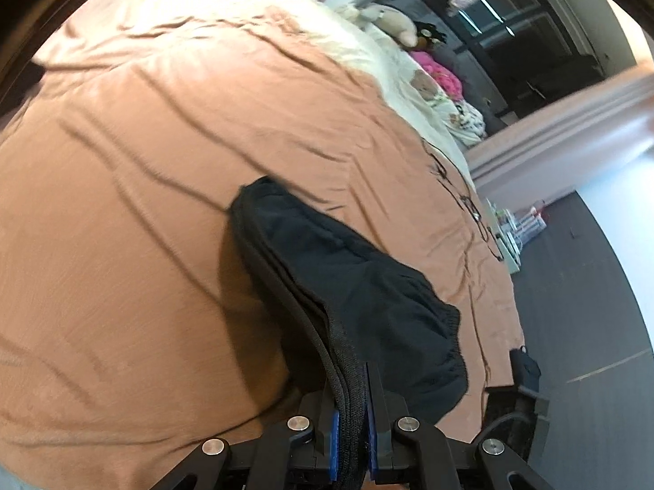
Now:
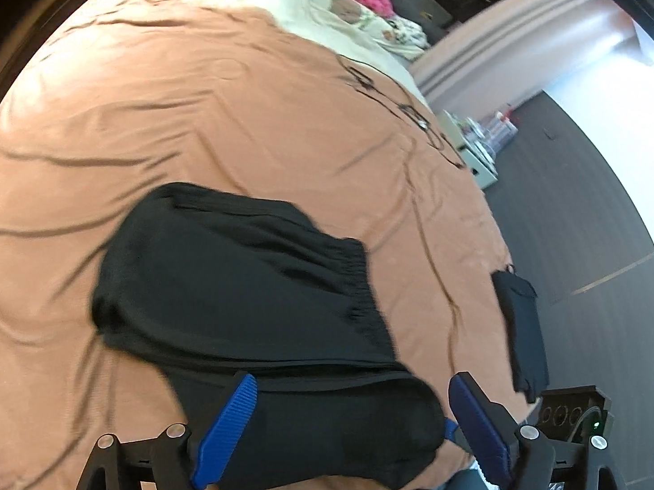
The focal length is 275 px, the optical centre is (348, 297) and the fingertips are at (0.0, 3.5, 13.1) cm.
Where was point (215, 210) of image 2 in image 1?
[385, 265]
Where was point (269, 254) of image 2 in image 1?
[415, 304]
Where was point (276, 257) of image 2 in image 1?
[418, 306]
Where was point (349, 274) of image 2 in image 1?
[451, 328]
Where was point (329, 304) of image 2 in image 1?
[439, 346]
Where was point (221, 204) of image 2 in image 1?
[384, 261]
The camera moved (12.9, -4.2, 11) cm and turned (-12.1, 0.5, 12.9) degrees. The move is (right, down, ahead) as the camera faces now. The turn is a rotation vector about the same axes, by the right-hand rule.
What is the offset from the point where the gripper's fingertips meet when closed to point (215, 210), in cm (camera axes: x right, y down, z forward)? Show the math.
Same point in image 1: (385, 265)
Lens distortion: too large to triangulate
Depth ~ 18.9 cm
Right of the camera ~ -10.4 cm
Down from the camera ~ -6.8 cm
From the fingertips = (right, down, depth) - fingertips = (-10.4, -6.8, 18.9) - (0.0, 3.5, 13.1) = (-10.4, -10.3, 5.8) cm
Would the fingertips close on that exact spot? no
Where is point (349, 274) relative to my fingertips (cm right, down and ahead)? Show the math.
Same point in image 1: (451, 328)
Lens distortion: too large to triangulate
Depth ~ 23.6 cm
Right of the camera = (x - centre x) * depth / focal length = (349 - 348) * 23.6 / 275 = 0.1 cm
Down from the camera = (y - centre y) * depth / focal length = (274 - 297) * 23.6 / 275 = -2.0 cm
From the fingertips = (right, down, depth) - fingertips = (0.1, -2.0, 23.6) - (0.0, 3.5, 13.1) = (0.1, -5.5, 10.5) cm
Would the fingertips close on that exact spot? no
